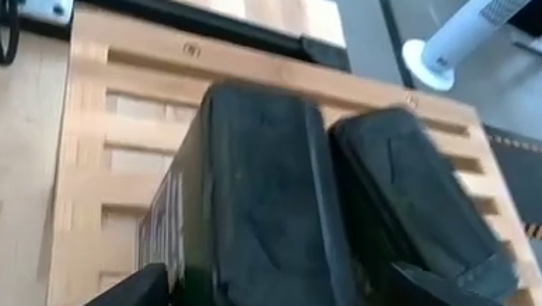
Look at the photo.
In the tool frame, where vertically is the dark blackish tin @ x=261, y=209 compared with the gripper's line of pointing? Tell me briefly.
Roughly 22 mm up.

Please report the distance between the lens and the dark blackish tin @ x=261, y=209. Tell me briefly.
Roughly 95 mm.

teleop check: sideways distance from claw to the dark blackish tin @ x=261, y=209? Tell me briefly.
Best guess: 4 mm to the left.

